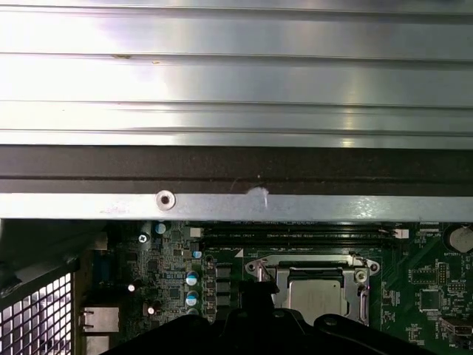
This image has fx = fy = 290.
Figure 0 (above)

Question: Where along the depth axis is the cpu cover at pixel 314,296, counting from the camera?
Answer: Approximately 215 millimeters.

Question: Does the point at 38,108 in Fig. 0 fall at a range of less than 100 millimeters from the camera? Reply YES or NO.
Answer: NO.

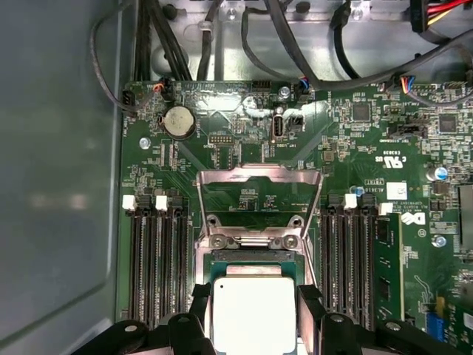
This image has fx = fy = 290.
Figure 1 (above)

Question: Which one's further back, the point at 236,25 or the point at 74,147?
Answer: The point at 236,25.

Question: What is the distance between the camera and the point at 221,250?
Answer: Approximately 164 millimeters.

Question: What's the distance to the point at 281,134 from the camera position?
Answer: Approximately 184 millimeters.

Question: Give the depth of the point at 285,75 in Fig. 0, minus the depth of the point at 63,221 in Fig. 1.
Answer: 107 millimeters.

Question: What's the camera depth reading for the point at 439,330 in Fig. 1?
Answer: Approximately 177 millimeters.

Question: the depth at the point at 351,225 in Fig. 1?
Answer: Approximately 187 millimeters.

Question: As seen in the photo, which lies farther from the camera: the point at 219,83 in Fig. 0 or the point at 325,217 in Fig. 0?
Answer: The point at 219,83 in Fig. 0.

